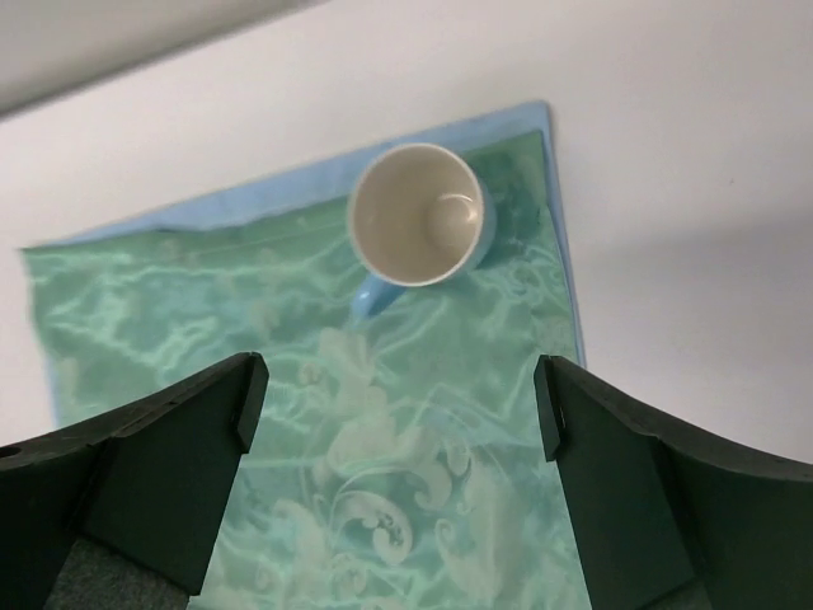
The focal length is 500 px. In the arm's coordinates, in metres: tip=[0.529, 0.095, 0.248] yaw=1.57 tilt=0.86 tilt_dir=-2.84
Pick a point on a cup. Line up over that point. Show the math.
Cup: at (422, 216)
Where the gripper would land: (513, 308)
Offset right in the image ≈ -0.063 m
Offset up in the image ≈ 0.067 m
Image right, in the arm's axes = (cos(yaw), sin(yaw)) = (cos(1.57), sin(1.57)) = (0.001, 1.000)
Image up, in the arm's axes = (-sin(yaw), cos(yaw)) = (-1.000, 0.001)
Move = offset right × image right + offset up × image up = -0.063 × (0.001, 1.000) + 0.067 × (-1.000, 0.001) = (-0.067, -0.063) m
Goal = tip + move = (0.529, 0.095) + (-0.067, -0.063) = (0.462, 0.032) m
Distance to move = √((-0.067)² + (-0.063)²) = 0.092 m
Already lined up (within 0.02 m)? 0.092 ≥ 0.02, so no
